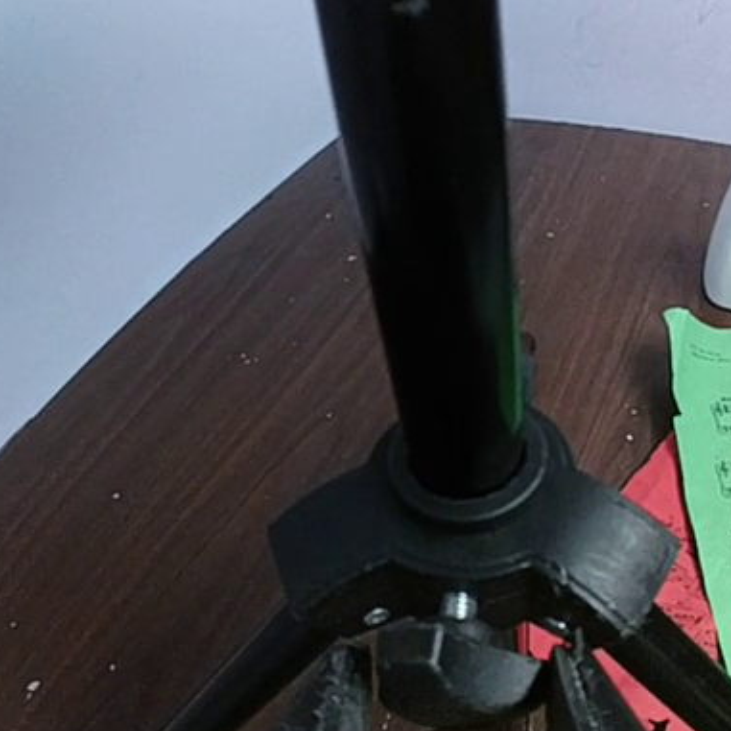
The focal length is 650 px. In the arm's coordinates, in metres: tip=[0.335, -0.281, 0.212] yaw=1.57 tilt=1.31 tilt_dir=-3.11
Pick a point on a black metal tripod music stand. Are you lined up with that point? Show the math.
Black metal tripod music stand: pixel (469, 532)
Where the gripper would land if lowered straight down: (457, 670)
Error right in the image ≈ 0.003 m
Error up in the image ≈ 0.017 m
Image right, in the arm's axes = (cos(yaw), sin(yaw)) = (cos(1.57), sin(1.57)) = (0.001, 1.000)
Image up, in the arm's axes = (-sin(yaw), cos(yaw)) = (-1.000, 0.001)
Move = error right · image right + error up · image up = 0.003 · (0.001, 1.000) + 0.017 · (-1.000, 0.001) = (-0.017, 0.003) m
New position = tip + move = (0.335, -0.281) + (-0.017, 0.003) = (0.318, -0.278) m
Distance to move = √((-0.017)² + 0.003²) = 0.017 m
Lined up (within 0.02 m)? 0.017 < 0.02, so yes
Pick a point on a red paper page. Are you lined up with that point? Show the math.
Red paper page: pixel (653, 486)
Where the gripper would land if lowered straight down: (457, 670)
Error right in the image ≈ 0.085 m
Error up in the image ≈ 0.176 m
Image right, in the arm's axes = (cos(yaw), sin(yaw)) = (cos(1.57), sin(1.57)) = (0.001, 1.000)
Image up, in the arm's axes = (-sin(yaw), cos(yaw)) = (-1.000, 0.001)
Move = error right · image right + error up · image up = 0.085 · (0.001, 1.000) + 0.176 · (-1.000, 0.001) = (-0.176, 0.085) m
New position = tip + move = (0.335, -0.281) + (-0.176, 0.085) = (0.159, -0.196) m
Distance to move = √((-0.176)² + 0.085²) = 0.195 m
Lined up (within 0.02 m)? 0.195 ≥ 0.02, so no
